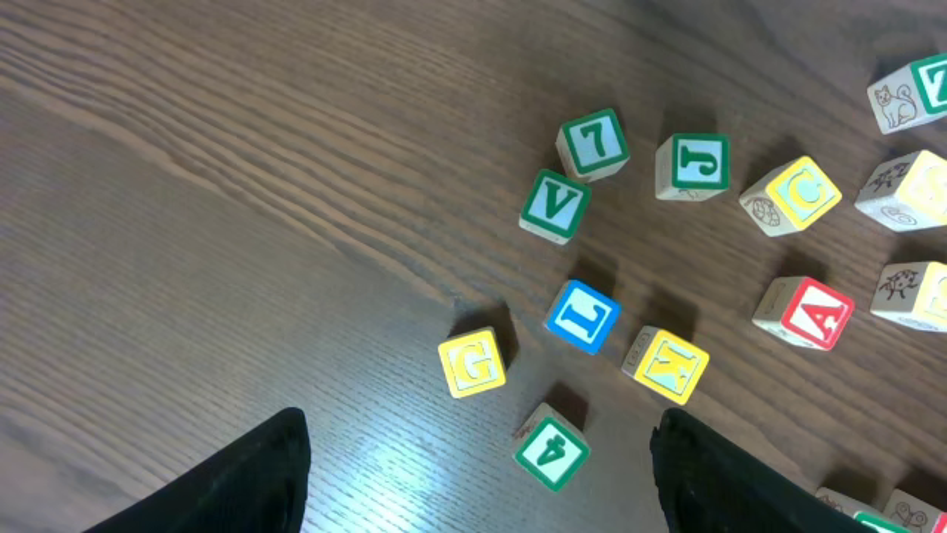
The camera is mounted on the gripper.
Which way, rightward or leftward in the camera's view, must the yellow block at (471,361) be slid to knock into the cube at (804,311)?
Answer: rightward
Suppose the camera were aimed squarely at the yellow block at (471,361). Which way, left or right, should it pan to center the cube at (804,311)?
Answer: right
